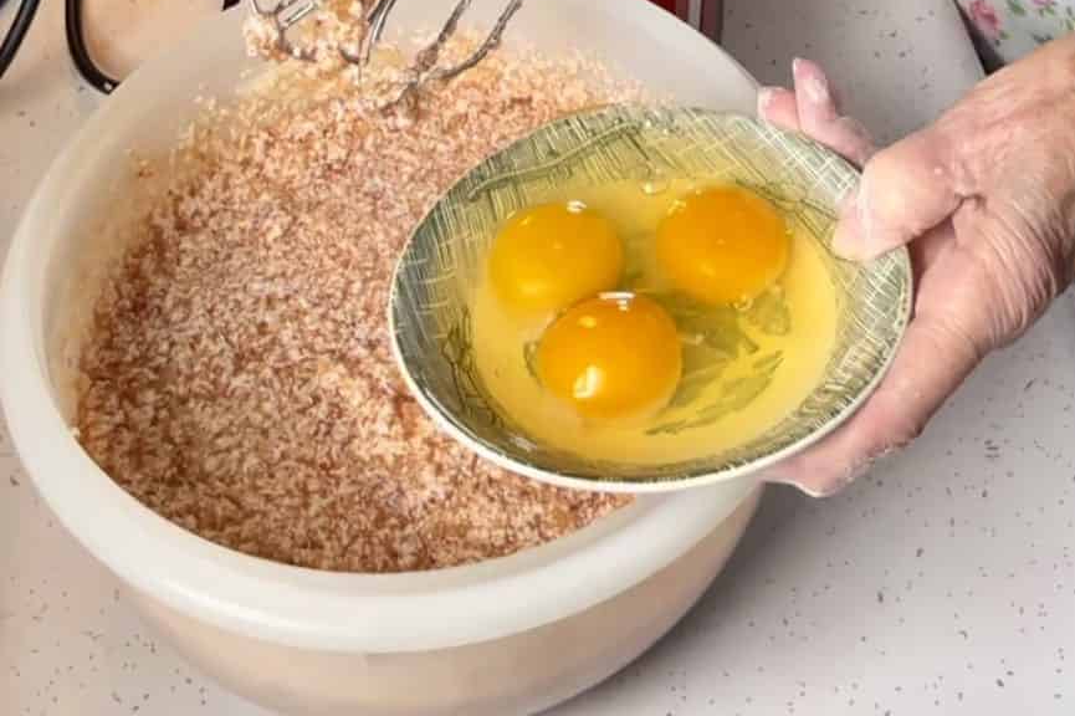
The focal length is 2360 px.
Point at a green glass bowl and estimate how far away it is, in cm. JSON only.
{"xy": [634, 160], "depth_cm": 70.7}
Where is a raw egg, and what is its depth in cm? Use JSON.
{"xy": [612, 356], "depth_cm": 64.6}
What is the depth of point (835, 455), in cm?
62.9
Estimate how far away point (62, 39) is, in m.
0.806
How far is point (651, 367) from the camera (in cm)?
64.8
